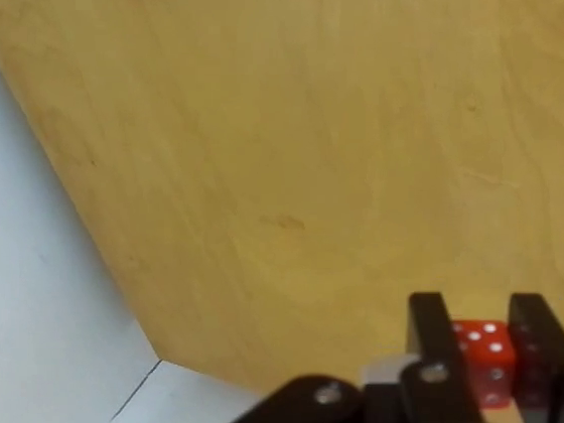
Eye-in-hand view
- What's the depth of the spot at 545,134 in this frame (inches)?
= 10.8
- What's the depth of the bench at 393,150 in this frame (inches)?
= 12.6
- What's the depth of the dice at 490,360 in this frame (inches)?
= 5.8
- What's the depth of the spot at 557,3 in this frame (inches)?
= 9.4
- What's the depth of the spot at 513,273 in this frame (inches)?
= 13.0
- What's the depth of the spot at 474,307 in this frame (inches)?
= 14.1
